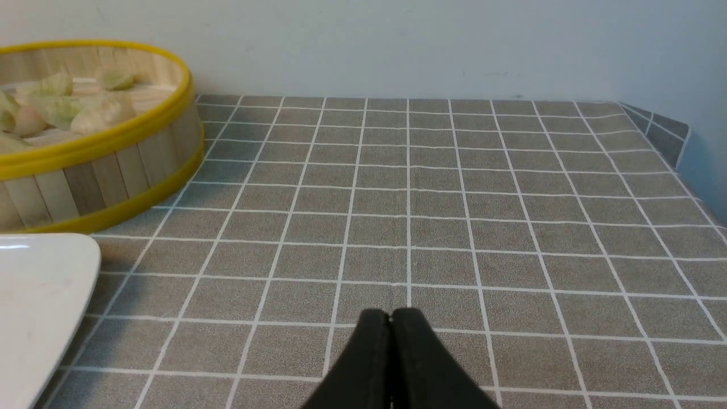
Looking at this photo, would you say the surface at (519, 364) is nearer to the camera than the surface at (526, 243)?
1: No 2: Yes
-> 2
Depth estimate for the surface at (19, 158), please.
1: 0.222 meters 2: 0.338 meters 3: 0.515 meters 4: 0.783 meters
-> 2
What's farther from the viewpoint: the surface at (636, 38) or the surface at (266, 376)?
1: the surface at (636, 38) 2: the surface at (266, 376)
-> 1
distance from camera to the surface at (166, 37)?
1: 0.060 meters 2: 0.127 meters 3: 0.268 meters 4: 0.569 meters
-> 4
